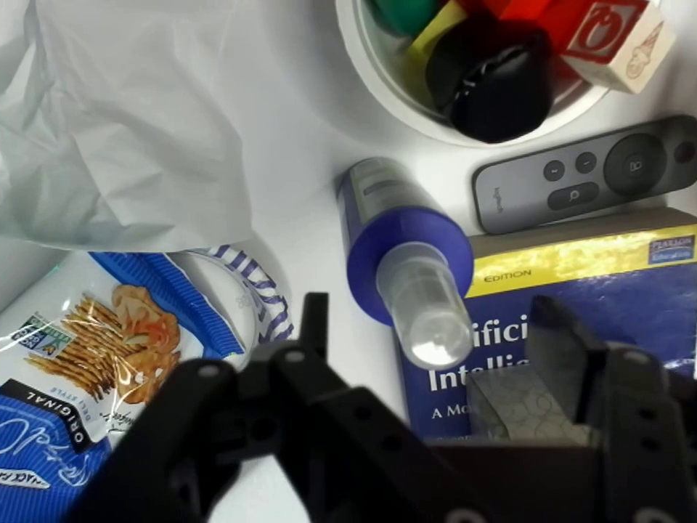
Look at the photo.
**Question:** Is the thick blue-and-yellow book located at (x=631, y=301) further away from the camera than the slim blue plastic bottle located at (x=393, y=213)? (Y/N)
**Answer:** Y

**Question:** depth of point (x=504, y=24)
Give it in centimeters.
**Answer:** 24cm

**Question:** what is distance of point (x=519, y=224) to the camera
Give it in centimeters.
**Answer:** 34cm

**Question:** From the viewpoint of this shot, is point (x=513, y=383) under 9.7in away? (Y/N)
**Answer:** N

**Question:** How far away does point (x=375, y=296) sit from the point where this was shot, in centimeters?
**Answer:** 21cm

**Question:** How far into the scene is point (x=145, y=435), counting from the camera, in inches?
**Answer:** 4in

